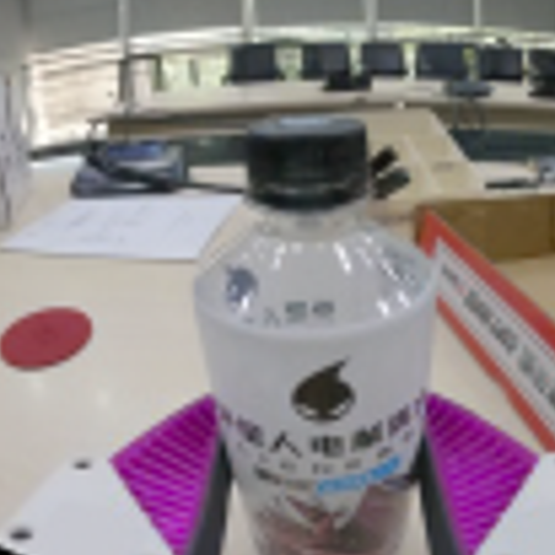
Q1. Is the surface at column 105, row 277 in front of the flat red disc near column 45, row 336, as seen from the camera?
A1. no

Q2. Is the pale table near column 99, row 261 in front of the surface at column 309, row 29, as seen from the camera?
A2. yes

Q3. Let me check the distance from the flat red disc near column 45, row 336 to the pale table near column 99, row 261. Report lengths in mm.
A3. about 148 millimetres

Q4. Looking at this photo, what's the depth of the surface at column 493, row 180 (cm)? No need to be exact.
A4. about 68 centimetres

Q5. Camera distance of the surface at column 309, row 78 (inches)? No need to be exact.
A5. about 174 inches

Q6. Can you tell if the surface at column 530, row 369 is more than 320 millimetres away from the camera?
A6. no

